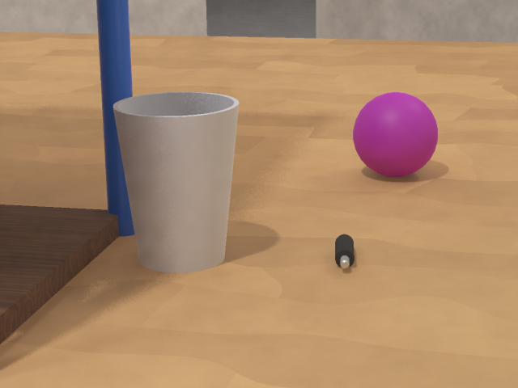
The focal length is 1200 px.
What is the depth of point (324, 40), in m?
1.640
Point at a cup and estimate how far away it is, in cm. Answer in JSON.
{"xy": [178, 175], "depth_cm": 72.0}
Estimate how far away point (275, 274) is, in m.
0.738
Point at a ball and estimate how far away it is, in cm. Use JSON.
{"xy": [395, 134], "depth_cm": 91.4}
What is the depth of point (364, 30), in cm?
364.1
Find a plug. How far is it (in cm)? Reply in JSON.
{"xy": [344, 251], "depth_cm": 74.4}
